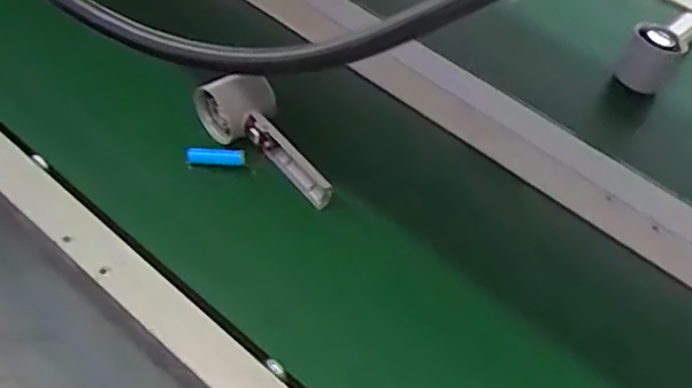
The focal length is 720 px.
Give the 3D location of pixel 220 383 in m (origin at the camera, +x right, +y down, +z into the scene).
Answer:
(-0.093, 0.141, 0.531)

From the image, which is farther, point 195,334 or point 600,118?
point 600,118

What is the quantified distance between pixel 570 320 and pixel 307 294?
0.235 meters

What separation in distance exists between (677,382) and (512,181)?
0.227m

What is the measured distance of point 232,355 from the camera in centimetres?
54.4

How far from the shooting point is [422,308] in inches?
25.14

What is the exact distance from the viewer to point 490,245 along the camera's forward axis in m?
0.637

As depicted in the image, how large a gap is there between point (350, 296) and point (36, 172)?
0.297 meters

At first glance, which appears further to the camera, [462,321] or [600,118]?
[600,118]

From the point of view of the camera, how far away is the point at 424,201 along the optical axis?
642 millimetres

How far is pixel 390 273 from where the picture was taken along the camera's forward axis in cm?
63.8

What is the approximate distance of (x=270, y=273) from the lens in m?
0.640

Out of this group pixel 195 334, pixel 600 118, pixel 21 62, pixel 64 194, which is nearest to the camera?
pixel 195 334

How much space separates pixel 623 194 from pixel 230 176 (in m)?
0.364

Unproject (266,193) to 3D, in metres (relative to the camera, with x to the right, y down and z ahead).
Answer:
(-0.071, -0.001, 0.642)

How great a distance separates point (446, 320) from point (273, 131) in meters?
0.229

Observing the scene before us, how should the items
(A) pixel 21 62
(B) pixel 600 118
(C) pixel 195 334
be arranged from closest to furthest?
(C) pixel 195 334 < (A) pixel 21 62 < (B) pixel 600 118

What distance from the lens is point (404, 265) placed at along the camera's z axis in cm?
63.7

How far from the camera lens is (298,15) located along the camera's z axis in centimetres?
81.8

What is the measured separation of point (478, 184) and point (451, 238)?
5.9 cm

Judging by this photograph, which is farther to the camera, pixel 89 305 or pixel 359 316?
pixel 359 316

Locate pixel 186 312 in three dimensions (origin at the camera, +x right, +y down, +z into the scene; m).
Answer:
(-0.125, 0.093, 0.563)

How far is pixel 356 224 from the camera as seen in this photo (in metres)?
0.638
